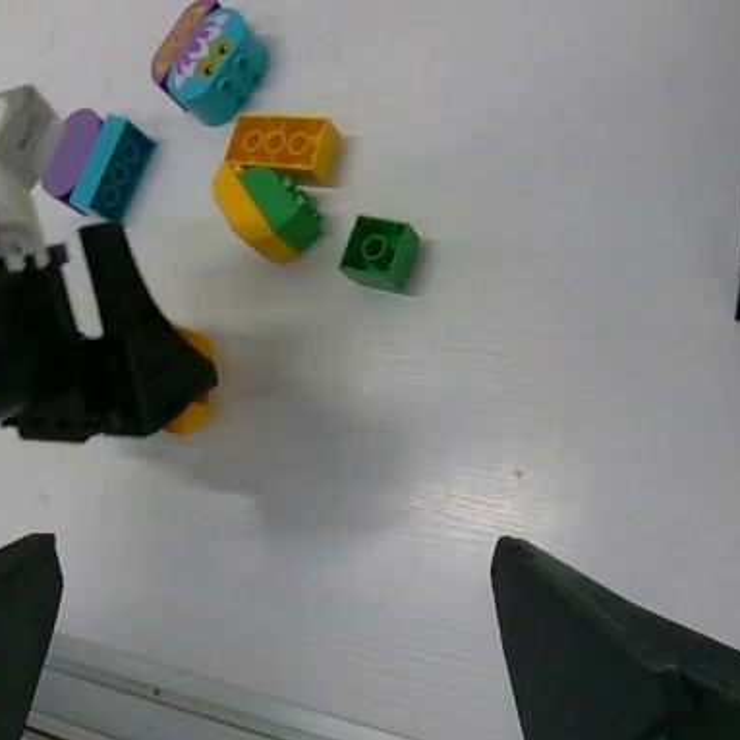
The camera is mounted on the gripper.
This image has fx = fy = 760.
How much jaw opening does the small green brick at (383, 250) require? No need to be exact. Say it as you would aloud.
four centimetres
